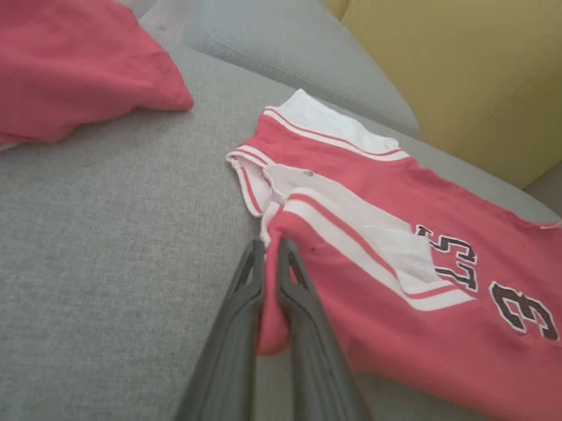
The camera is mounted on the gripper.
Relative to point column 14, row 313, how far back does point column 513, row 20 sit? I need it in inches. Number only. 18.9
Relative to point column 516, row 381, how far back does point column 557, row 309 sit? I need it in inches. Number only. 3.2
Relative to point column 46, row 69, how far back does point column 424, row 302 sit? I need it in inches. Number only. 1.7
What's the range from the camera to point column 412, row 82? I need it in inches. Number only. 31.2
